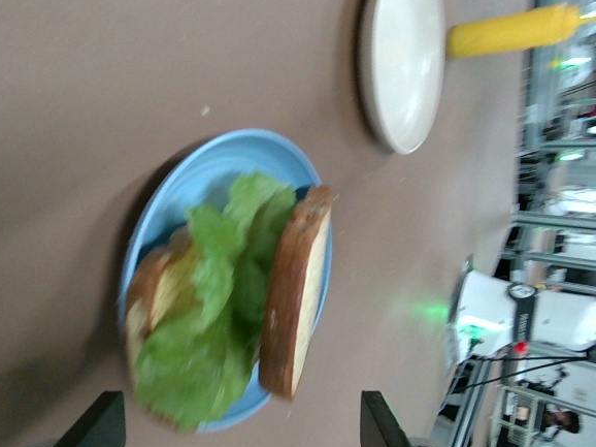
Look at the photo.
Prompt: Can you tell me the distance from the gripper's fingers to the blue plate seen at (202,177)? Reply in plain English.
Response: My estimate: 5.7 inches.

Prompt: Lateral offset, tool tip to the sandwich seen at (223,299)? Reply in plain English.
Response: 0.6 inches left, more or less.

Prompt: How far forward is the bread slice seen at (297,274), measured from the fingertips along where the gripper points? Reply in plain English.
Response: About 1.6 inches.

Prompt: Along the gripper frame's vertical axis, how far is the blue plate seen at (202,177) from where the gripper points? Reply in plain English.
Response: You'd move 3.9 inches up.

